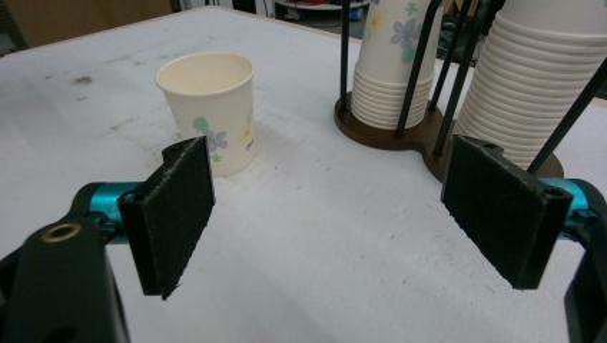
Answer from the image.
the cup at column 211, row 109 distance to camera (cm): 21
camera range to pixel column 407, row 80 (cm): 26
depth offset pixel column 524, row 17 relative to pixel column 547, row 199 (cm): 12
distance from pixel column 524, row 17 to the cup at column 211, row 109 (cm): 20
